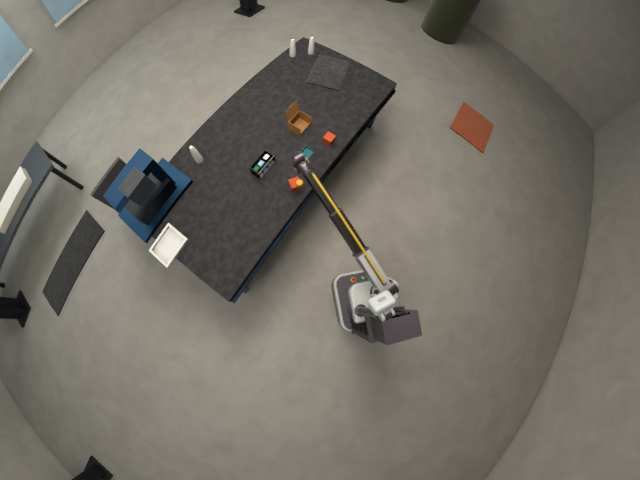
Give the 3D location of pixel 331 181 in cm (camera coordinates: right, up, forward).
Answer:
(12.8, 65.1, 306.5)

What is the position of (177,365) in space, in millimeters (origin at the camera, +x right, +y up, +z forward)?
(-1520, -1338, 2509)

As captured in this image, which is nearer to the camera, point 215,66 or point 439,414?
point 439,414

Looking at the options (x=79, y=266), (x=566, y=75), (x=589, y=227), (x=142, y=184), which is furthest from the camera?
(x=566, y=75)

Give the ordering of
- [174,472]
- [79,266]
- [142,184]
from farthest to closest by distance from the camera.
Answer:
[79,266]
[174,472]
[142,184]

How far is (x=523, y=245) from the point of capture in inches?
121.88

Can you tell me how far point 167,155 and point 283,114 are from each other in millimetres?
1713

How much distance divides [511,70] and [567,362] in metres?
5.281

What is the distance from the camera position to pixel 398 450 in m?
2.453

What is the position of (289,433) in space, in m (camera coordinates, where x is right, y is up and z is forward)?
(-0.321, -2.034, 2.443)

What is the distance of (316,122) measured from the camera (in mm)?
2317

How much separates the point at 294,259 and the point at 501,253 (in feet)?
8.459

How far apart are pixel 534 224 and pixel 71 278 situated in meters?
6.321

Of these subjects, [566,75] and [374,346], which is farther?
[566,75]

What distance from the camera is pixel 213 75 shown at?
331.9cm

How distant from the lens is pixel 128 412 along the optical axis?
2303 millimetres

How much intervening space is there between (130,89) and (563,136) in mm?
7694

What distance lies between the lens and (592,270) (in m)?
2.867

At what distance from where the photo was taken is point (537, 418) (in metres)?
2.378

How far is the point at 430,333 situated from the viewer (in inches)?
109.28

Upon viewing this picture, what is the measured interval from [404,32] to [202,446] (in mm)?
6737

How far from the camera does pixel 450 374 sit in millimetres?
2684

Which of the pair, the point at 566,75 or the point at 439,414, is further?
the point at 566,75
